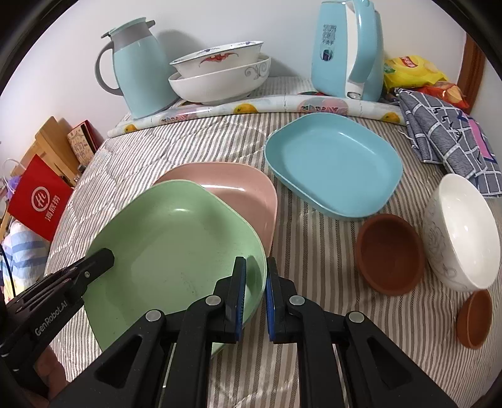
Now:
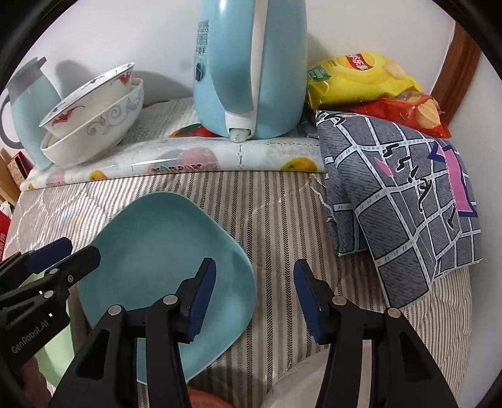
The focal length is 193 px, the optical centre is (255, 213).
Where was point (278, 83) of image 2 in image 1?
[374, 69]
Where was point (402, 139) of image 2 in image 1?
[441, 105]
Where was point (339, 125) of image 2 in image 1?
[410, 94]
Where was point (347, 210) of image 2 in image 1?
[423, 137]
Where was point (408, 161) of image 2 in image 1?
[447, 118]
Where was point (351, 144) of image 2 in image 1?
[419, 102]
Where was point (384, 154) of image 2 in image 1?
[434, 112]
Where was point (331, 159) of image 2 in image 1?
[409, 111]
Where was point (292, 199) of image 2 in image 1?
[391, 135]
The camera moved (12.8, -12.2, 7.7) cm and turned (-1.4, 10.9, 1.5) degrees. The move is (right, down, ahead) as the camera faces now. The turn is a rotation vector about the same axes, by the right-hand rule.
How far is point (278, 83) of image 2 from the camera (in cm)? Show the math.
Match in image 1: (374, 69)
Lens distortion: too large to triangulate
Estimated depth ≈ 15.9 cm
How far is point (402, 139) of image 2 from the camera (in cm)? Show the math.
Match in image 1: (441, 105)
Lens distortion: too large to triangulate
Estimated depth ≈ 14.4 cm
